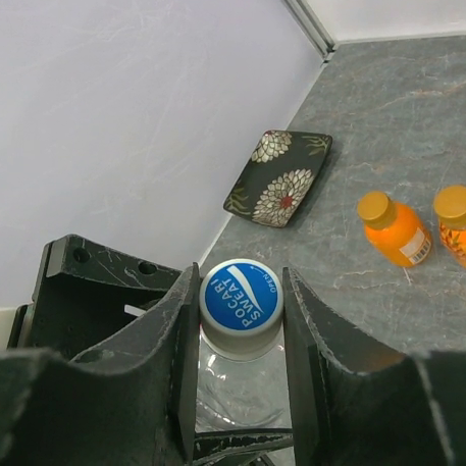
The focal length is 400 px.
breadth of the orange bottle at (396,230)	0.060 m
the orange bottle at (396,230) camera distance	0.462 m
